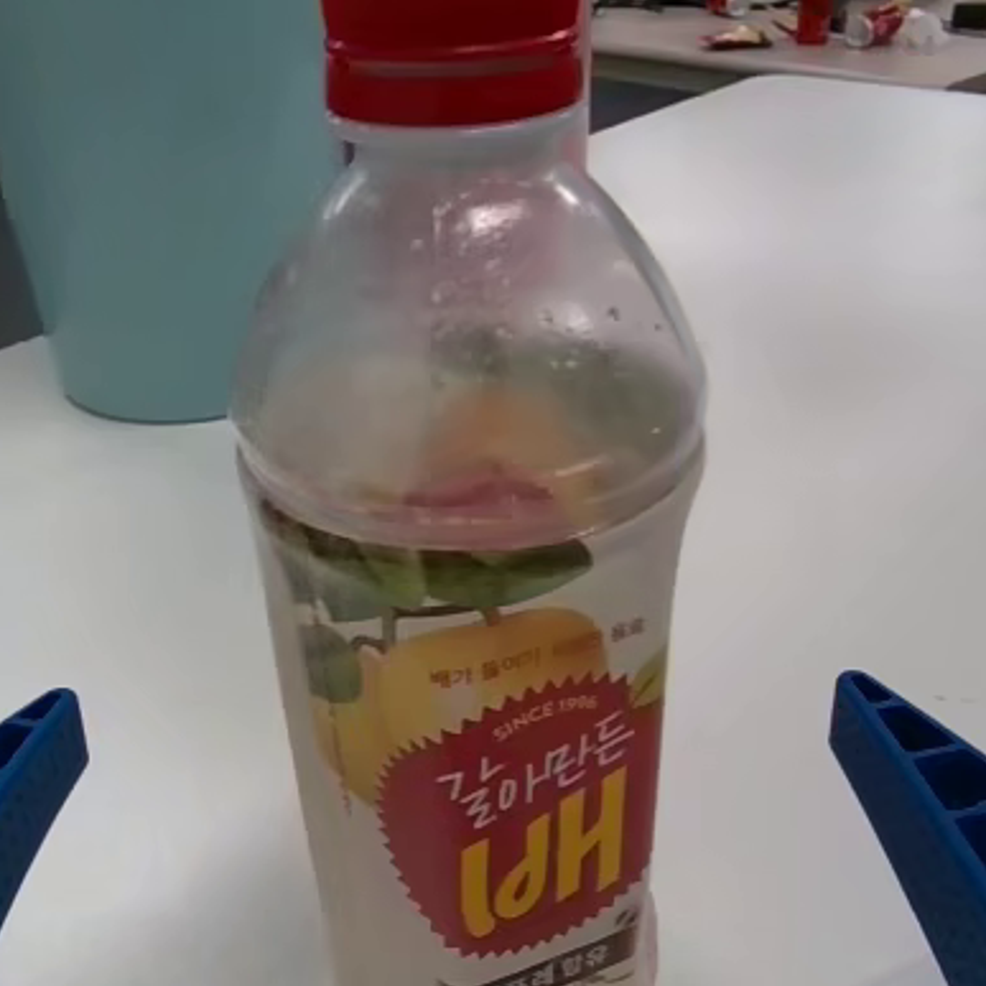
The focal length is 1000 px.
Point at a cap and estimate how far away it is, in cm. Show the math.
Location: (408, 11)
Edge pixels: (325, 17), (580, 10)
Span in pixels = √((580 - 325)² + (17 - 10)²) = 255 px
Physical span ≈ 2.9 cm
Distance = focal length · physical span / span in pixels = 1000 · 2.9 / 255 = 11.4 cm
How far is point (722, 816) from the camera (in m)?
0.249
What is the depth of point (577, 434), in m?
0.120
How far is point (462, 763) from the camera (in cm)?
13.8
